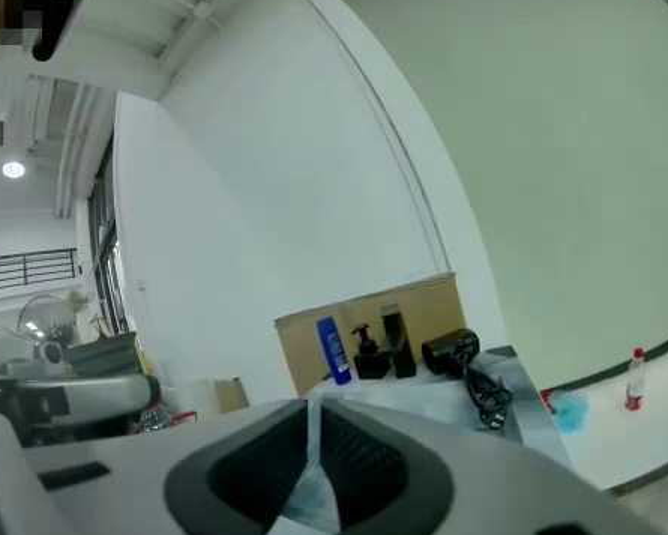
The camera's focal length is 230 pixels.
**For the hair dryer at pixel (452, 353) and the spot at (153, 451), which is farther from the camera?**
That's the hair dryer at pixel (452, 353).

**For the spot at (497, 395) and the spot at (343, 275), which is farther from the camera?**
That's the spot at (343, 275).

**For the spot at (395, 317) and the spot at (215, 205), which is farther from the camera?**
That's the spot at (215, 205).

